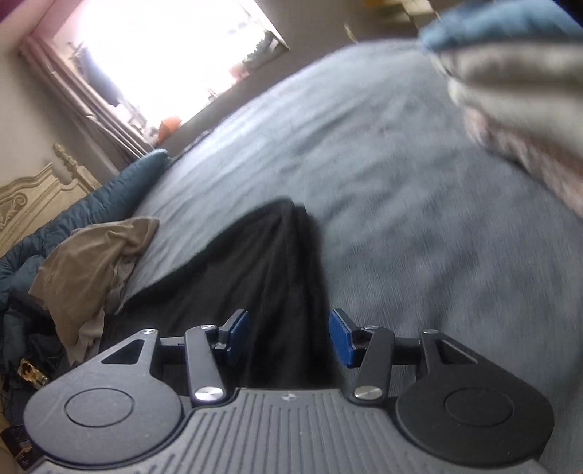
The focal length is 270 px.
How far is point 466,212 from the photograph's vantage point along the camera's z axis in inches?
7.49

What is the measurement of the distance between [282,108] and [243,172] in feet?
1.140

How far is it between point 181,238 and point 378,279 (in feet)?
1.455

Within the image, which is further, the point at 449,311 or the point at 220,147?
the point at 220,147

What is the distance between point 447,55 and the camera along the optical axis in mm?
136

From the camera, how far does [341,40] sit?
154.8cm

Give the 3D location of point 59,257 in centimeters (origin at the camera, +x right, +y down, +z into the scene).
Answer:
(-67.4, 1.5, 58.9)

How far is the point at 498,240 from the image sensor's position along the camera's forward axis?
0.158 metres

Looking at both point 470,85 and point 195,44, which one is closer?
point 470,85

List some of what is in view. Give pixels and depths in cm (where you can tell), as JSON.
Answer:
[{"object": "teal duvet", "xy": [109, 197], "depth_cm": 108.8}, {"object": "tan garment", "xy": [90, 262], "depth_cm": 58.6}, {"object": "carved headboard", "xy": [29, 197]}]

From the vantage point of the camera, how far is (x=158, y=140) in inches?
81.43

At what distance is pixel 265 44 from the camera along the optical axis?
5.658 ft

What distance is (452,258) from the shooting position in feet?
0.576

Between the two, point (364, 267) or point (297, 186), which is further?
point (297, 186)

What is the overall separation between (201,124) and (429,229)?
2.185m

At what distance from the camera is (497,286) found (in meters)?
0.141

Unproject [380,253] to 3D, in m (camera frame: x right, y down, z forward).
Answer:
(0.075, 0.001, 0.220)

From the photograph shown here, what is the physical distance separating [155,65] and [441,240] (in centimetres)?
277.4
